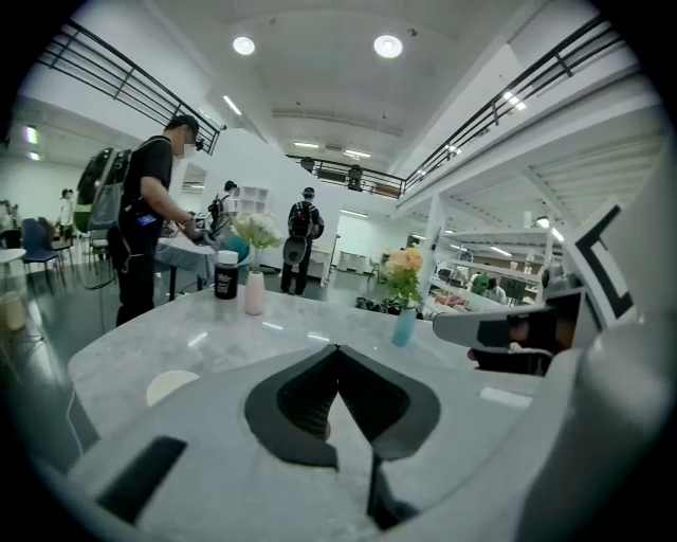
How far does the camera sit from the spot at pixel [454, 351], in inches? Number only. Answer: 17.4
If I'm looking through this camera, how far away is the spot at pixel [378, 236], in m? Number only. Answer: 5.599
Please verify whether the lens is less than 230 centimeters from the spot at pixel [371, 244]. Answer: no
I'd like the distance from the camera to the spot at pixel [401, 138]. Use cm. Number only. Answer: 456.9
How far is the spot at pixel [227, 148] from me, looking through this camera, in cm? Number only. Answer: 297.7
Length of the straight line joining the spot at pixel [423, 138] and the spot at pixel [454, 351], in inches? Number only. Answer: 220.8
